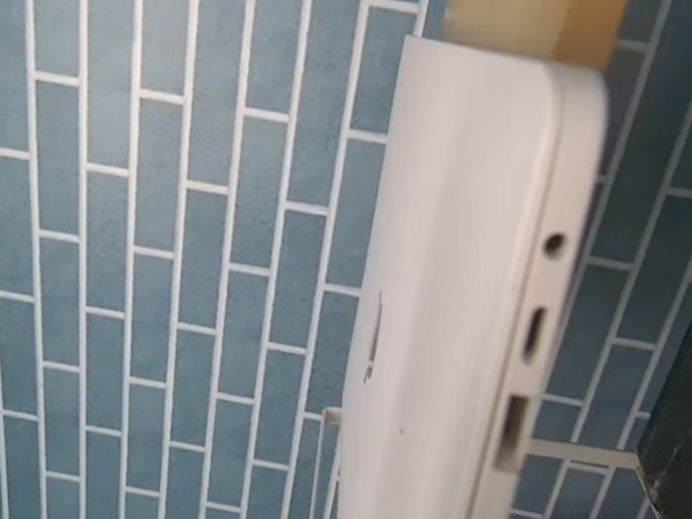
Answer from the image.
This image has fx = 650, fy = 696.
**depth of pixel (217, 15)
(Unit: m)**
Pixel (217, 15) lies at roughly 0.474 m from the camera.

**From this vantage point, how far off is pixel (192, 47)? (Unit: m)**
In camera coordinates, pixel (192, 47) has a depth of 0.485 m.

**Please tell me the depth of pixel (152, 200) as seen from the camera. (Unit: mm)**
Measured from the camera, pixel (152, 200) is 532 mm away.

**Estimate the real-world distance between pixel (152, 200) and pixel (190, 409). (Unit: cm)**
As the crow flies, pixel (152, 200) to pixel (190, 409) is 19.1 cm.

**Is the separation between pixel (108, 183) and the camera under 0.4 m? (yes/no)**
no

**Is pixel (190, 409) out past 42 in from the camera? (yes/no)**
no

